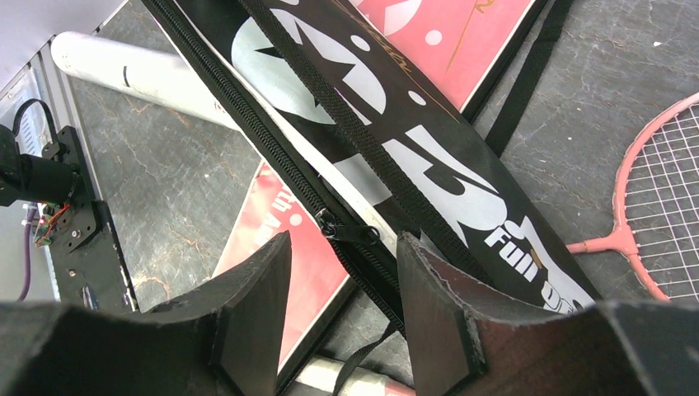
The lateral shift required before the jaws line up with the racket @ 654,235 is 222 millimeters to the right.
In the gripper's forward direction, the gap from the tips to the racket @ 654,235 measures 59 millimeters.
